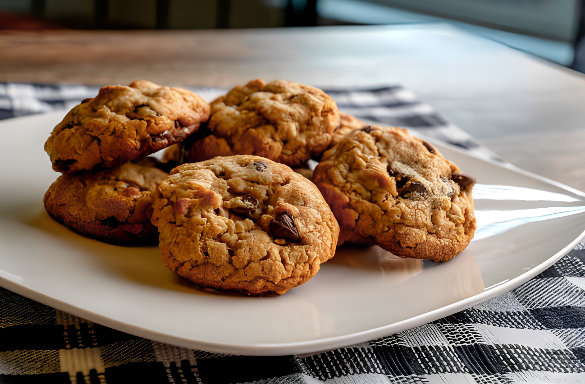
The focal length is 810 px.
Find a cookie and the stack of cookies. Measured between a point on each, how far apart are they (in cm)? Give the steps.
Cookie: at (243, 225), depth ≈ 31.7 cm
Stack of cookies: at (252, 182), depth ≈ 33.0 cm
Gap across the image ≈ 1.7 cm
Depth gap = 33.0 − 31.7 = 1.3 cm
Straight-line distance = √(gap across the image² + depth gap²) = √(1.7² + 1.3²) = 2.1 cm
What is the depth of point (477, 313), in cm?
35.4
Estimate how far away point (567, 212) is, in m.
0.398
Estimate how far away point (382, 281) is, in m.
0.331
